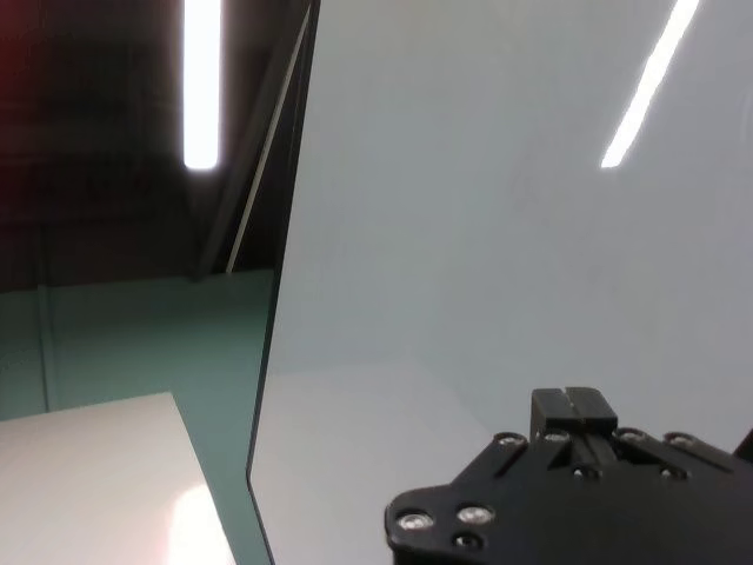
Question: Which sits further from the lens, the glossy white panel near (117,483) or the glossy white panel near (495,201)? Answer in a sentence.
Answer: Between the glossy white panel near (495,201) and the glossy white panel near (117,483), the object deeper in the scene is the glossy white panel near (117,483).

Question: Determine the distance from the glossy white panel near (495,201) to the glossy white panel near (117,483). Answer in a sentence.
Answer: The distance from the glossy white panel near (495,201) to the glossy white panel near (117,483) is 146.0 centimetres.

